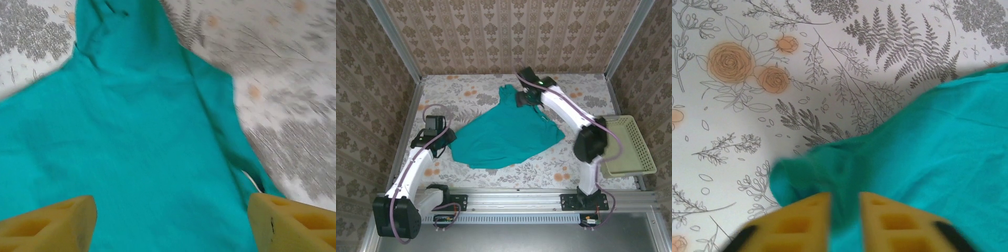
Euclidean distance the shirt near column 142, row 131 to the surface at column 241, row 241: 0.176 meters
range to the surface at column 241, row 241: 0.239 meters
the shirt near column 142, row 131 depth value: 0.255 meters
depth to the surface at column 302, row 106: 0.263 meters
